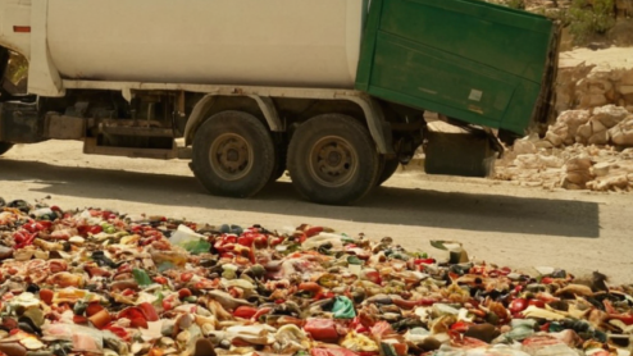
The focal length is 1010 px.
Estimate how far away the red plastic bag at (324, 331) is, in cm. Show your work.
Edge pixels: (303, 327), (344, 333)
Actual span ≈ 21.9 cm
Span in pixels = √((344 − 303)² + (333 − 327)²) = 41 px
Distance = focal length × actual span ÷ span in pixels = 1010 × 21.9 ÷ 41 = 539.5 cm
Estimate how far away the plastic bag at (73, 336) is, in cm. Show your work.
Edge pixels: (42, 328), (103, 344)
Actual span ≈ 32.6 cm
Span in pixels = √((103 − 42)² + (344 − 328)²) = 63 px
Distance = focal length × actual span ÷ span in pixels = 1010 × 32.6 ÷ 63 = 522.6 cm
